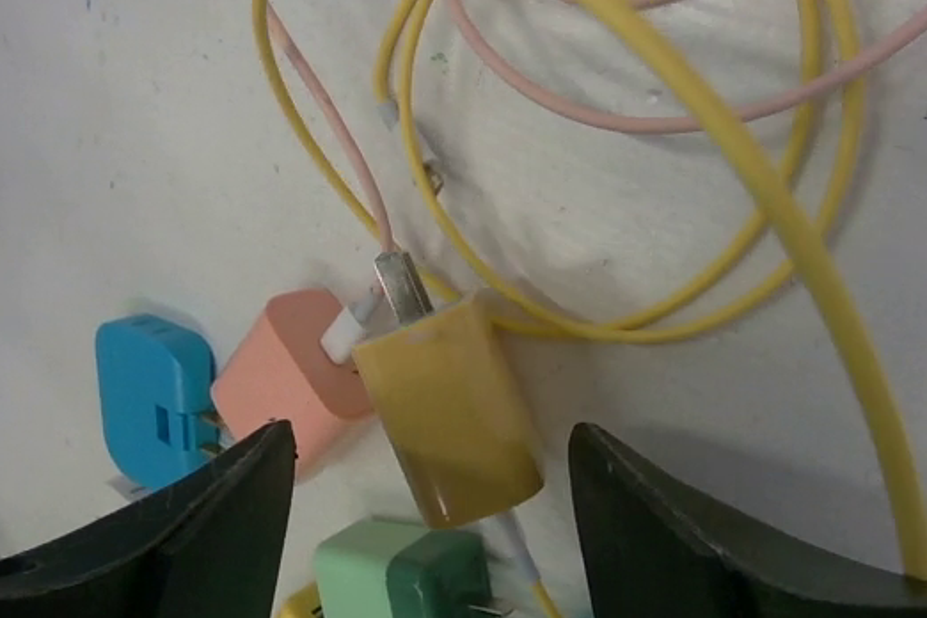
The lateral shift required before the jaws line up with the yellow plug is 4 millimeters right.
